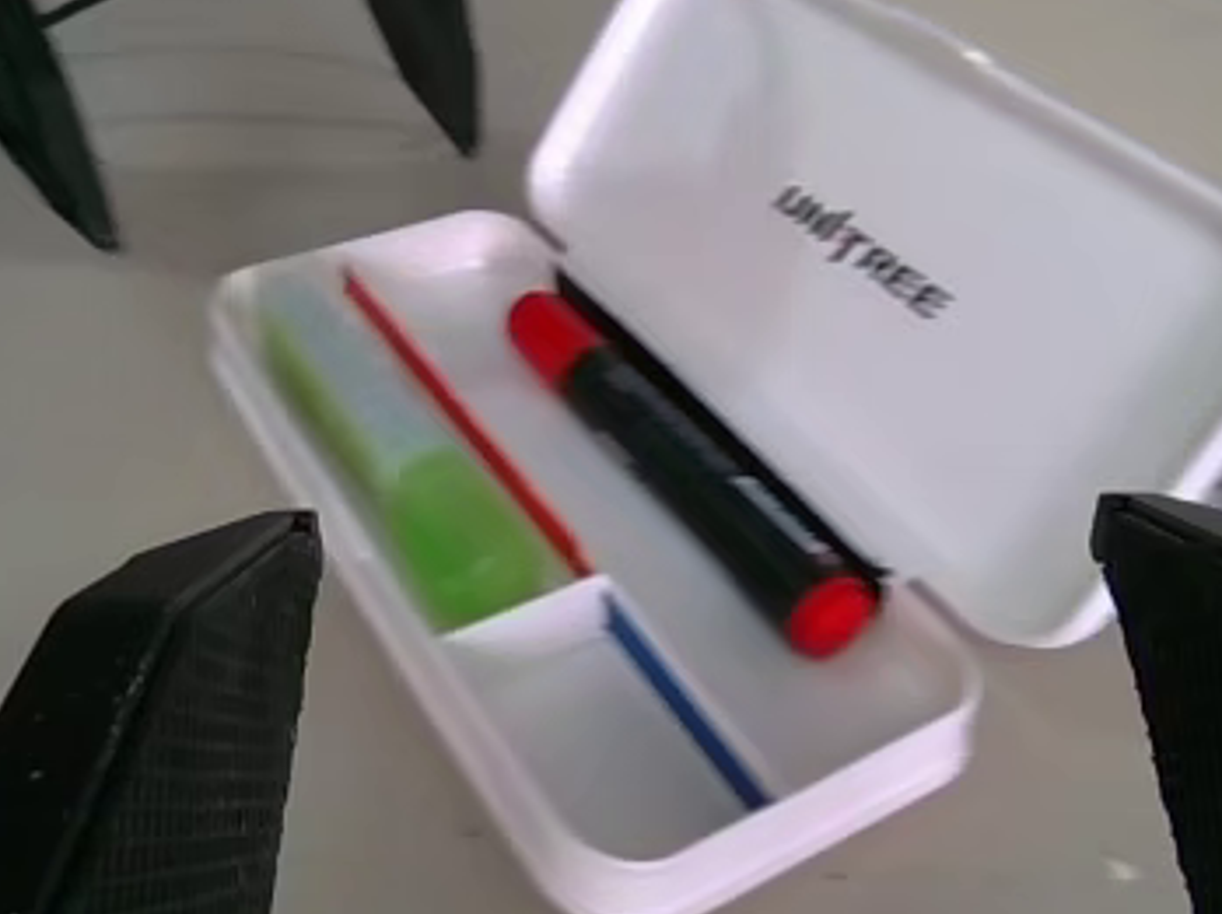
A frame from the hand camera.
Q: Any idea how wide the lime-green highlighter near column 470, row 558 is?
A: Close to 2.5cm.
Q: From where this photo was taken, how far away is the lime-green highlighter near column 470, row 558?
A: I'd say 29.4cm.
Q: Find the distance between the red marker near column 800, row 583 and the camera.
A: It's roughly 27.6cm from the lens.
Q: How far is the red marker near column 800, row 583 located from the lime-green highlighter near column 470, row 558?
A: My estimate is 7.0cm.
